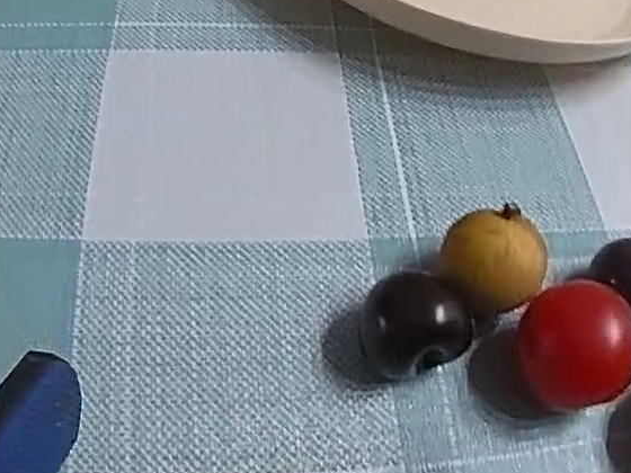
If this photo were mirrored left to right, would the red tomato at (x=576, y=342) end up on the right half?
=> no
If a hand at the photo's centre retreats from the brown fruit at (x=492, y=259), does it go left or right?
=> left
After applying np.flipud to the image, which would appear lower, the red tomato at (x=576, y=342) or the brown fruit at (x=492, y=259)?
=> the brown fruit
